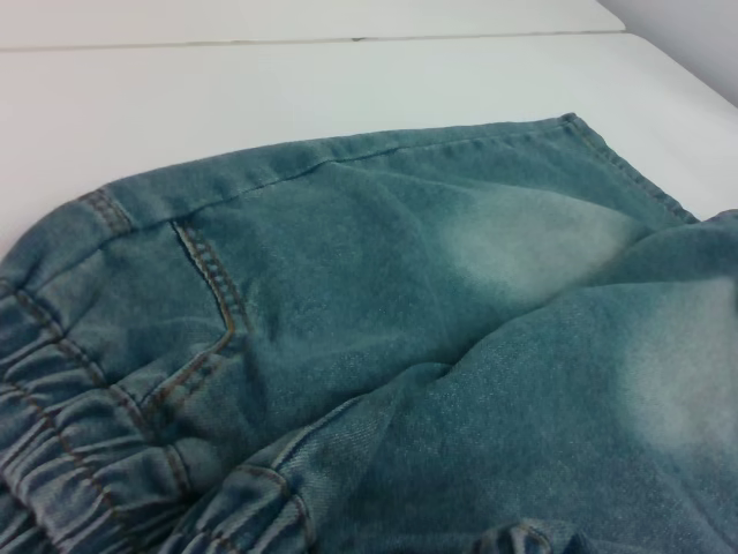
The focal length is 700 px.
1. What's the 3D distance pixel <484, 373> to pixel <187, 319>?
around 0.118 metres
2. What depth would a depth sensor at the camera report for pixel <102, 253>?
around 0.264 metres
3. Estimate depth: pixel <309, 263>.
around 0.311 metres
